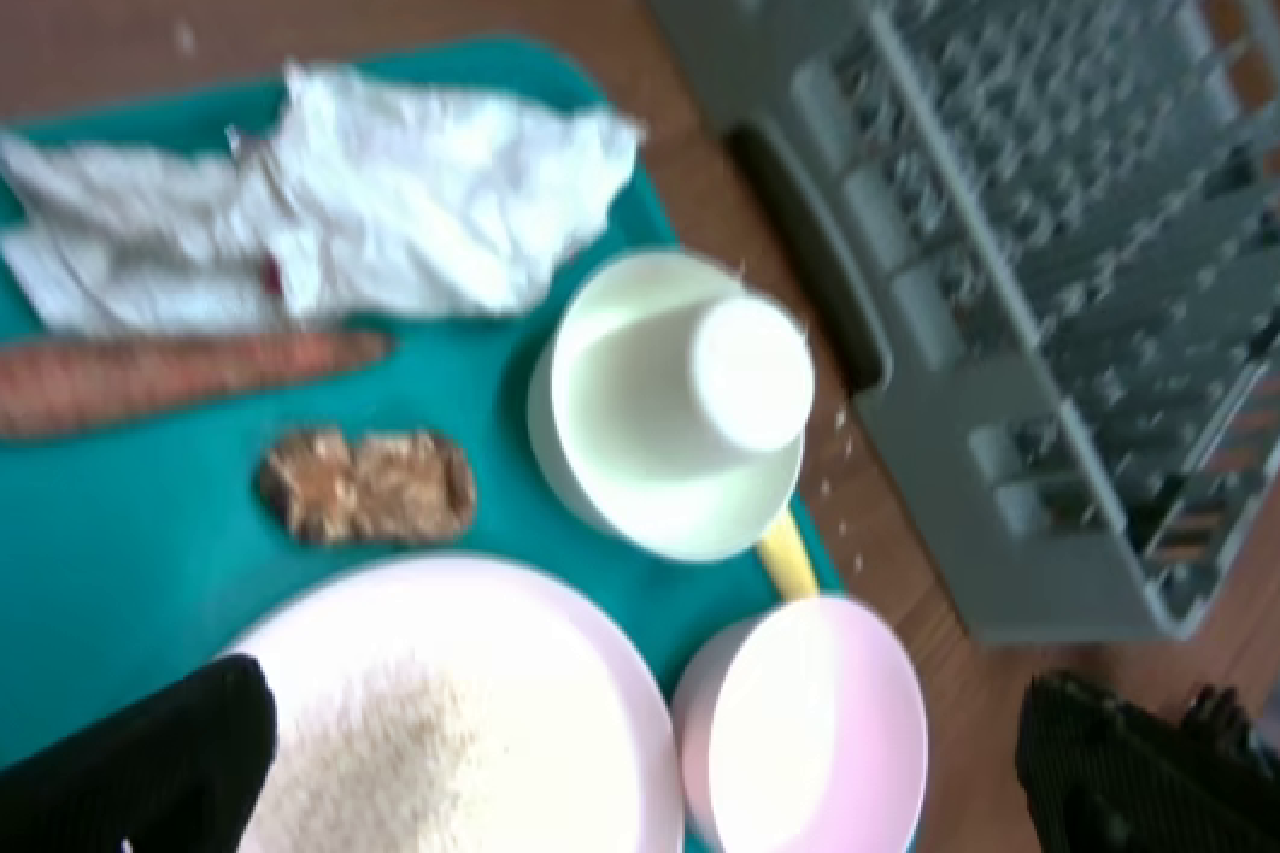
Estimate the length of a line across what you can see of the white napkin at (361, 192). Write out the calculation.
Real span ≈ 19.7 cm
Opposite edges: (30, 212), (627, 177)
Apparent span = √((627 - 30)² + (212 - 177)²) = 598 px
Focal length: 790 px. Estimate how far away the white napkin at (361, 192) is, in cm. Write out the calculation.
Depth = focal length × real span / apparent span = 790 × 19.7 / 598 = 26.0 cm
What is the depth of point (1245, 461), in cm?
47.4
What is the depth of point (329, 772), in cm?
24.4
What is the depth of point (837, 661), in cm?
34.3
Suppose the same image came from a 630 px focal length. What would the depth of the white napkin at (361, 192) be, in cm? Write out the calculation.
Depth = focal length × real span / apparent span = 630 × 19.7 / 598 = 20.8 cm
